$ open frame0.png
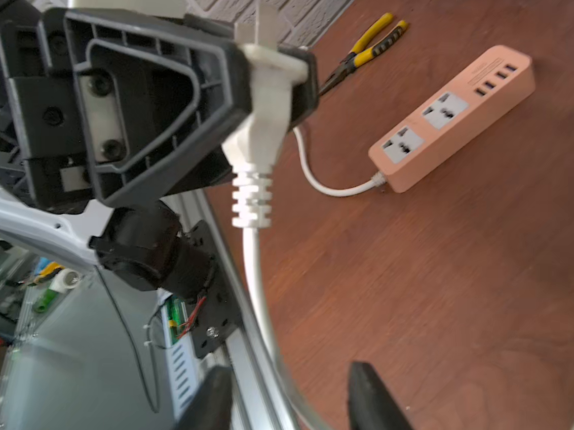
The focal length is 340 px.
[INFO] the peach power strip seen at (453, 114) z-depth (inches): 12.4
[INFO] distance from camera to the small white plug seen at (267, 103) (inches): 4.1
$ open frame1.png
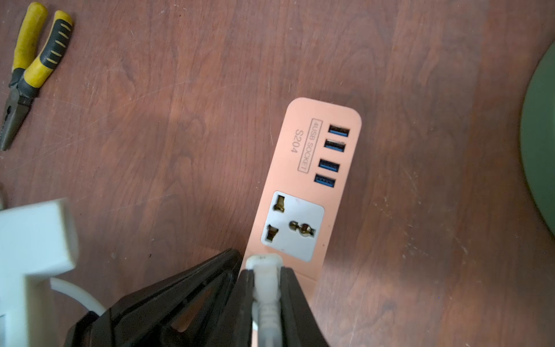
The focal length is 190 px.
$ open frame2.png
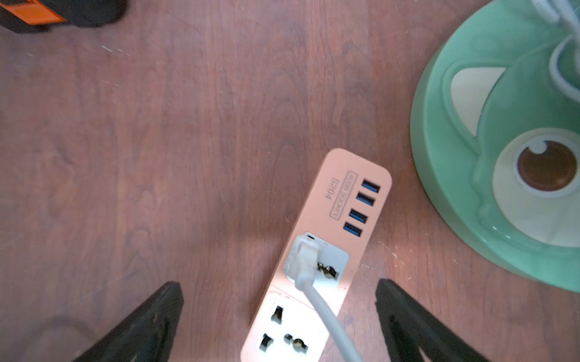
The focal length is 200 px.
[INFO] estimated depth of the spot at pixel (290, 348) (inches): 5.3
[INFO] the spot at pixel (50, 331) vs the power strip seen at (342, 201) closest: power strip seen at (342, 201)
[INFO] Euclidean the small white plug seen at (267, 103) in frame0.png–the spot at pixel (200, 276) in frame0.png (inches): 14.9
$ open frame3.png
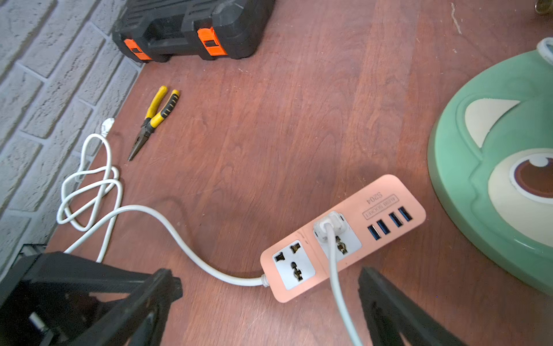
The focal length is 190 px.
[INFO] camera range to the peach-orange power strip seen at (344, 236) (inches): 7.2
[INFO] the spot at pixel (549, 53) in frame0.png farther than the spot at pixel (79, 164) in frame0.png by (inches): 6.4
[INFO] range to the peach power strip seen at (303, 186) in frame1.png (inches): 4.7
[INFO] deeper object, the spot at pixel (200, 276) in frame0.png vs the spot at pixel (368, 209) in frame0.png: spot at pixel (200, 276) in frame0.png
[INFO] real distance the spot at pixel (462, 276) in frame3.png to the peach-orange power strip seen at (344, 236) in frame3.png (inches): 4.1
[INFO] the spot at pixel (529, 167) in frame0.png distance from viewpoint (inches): 10.9
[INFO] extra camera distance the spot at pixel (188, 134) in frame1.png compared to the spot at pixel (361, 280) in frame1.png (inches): 1.6
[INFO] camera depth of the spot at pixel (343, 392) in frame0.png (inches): 11.5
